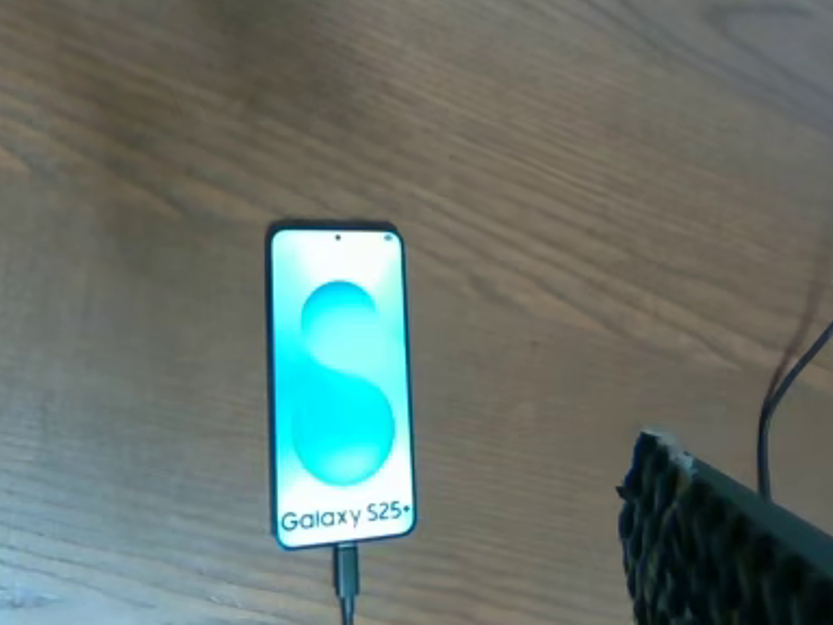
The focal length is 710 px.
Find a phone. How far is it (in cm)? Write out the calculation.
Pixel: (337, 259)
Edges: (336, 223), (344, 541)
Size in pixels = sqrt((344 - 336)^2 + (541 - 223)^2) = 318 px
Actual size: about 15.9 cm
Depth = focal length * actual size / size in pixels = 710 * 15.9 / 318 = 35.5 cm
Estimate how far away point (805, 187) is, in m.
0.503
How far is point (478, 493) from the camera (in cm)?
38.0
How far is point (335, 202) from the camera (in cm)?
38.0
